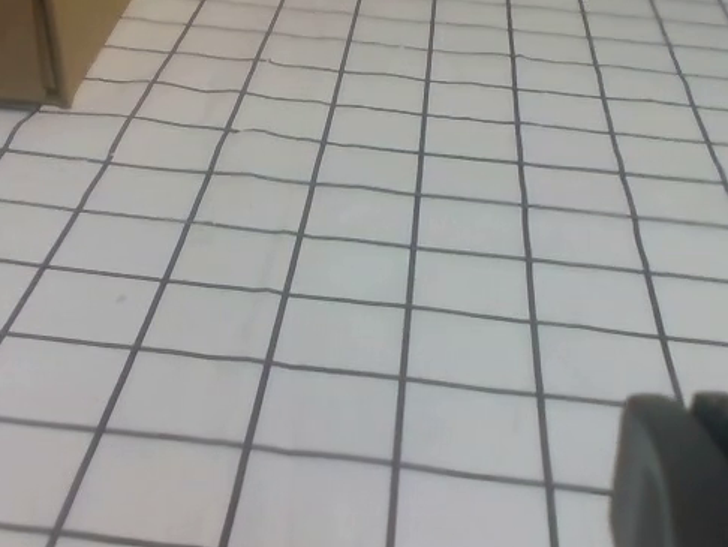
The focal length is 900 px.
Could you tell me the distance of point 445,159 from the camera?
42.8cm

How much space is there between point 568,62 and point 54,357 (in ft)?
1.11

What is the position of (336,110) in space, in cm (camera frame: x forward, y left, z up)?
(46.1, 1.4, 8.3)

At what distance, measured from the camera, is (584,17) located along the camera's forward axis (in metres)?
0.57

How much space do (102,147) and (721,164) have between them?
292 mm

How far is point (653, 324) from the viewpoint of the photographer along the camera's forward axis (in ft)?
1.12

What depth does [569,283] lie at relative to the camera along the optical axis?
360 mm

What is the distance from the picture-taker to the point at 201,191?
15.57 inches

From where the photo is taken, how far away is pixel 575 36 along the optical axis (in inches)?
21.55

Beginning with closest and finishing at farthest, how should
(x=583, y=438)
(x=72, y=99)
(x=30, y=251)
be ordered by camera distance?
(x=583, y=438) < (x=30, y=251) < (x=72, y=99)

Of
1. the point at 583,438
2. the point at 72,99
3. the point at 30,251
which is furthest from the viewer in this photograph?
the point at 72,99

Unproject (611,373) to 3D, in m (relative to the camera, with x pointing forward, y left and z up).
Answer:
(0.321, -0.087, -0.035)

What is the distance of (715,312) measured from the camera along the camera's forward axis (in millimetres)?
351

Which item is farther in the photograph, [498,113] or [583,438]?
[498,113]

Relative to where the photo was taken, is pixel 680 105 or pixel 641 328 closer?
pixel 641 328

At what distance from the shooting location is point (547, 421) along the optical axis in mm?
300

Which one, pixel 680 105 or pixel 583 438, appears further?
pixel 680 105

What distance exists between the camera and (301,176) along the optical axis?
410mm

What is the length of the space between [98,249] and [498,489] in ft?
0.60

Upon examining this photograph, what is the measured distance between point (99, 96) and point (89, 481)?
0.808 ft

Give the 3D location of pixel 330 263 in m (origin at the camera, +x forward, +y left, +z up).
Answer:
(0.361, 0.013, 0.004)

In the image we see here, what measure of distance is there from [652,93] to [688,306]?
0.596 ft

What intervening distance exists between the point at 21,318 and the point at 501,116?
0.26m
